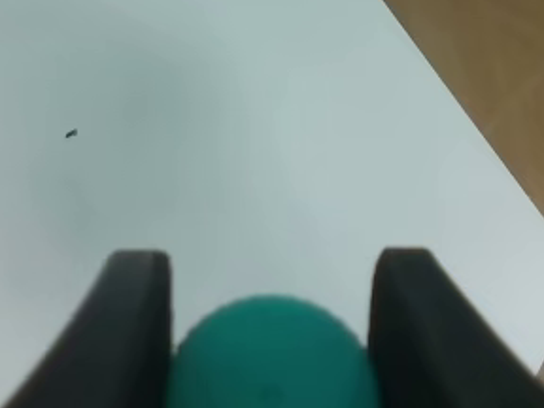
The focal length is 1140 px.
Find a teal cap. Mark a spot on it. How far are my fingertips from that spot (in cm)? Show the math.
Where the fingertips would meet: pixel (268, 334), depth ≈ 12.4 cm
Teal cap: pixel (271, 405), depth ≈ 10.6 cm
Ahead = object depth - fingertip depth = 10.6 - 12.4 = -1.8 cm
Right of the fingertips ≈ 0.0 cm
Down from the fingertips ≈ 0.2 cm
Straight-line distance = √(ahead² + right² + down²) = √((-1.8)² + 0.0² + 0.2²) = 1.8 cm
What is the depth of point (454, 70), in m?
2.498
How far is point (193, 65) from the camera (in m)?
0.572
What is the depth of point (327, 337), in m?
0.112
